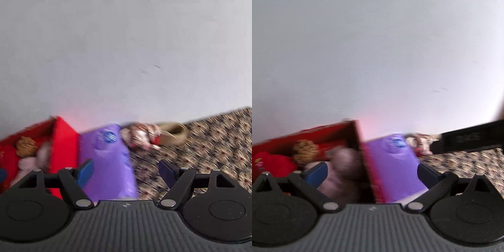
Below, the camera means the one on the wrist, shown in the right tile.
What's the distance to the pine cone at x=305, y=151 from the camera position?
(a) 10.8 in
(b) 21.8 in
(a)
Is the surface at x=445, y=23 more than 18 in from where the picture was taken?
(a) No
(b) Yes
(a)
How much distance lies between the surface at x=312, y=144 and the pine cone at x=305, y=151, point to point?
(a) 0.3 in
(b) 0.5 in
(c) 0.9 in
(c)
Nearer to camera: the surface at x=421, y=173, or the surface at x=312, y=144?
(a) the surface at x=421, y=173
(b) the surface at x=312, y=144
(a)
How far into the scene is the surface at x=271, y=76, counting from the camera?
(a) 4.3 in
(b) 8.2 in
(b)
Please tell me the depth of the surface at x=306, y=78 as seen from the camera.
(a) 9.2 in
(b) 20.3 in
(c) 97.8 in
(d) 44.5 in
(a)
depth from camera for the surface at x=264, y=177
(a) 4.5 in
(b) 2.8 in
(b)
